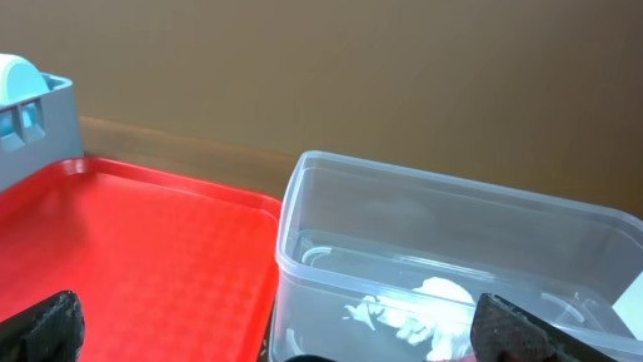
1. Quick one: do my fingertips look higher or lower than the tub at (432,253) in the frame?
lower
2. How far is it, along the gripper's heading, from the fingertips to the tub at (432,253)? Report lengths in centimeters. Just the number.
26.9
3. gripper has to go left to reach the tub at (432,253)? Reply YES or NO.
NO
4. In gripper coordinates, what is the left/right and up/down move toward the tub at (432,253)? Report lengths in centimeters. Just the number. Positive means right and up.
15.7, -18.7
